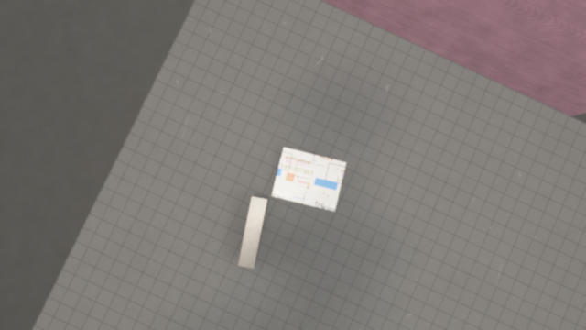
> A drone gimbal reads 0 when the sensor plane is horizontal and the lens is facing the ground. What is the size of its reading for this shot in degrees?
3°
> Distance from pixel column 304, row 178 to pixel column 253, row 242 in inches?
3 inches
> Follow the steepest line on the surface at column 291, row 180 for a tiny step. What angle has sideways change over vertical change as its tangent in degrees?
90°
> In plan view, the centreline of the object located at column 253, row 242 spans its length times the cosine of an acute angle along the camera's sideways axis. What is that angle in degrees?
79°
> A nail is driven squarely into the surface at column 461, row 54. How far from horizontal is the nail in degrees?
0°
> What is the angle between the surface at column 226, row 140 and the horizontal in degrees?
0°
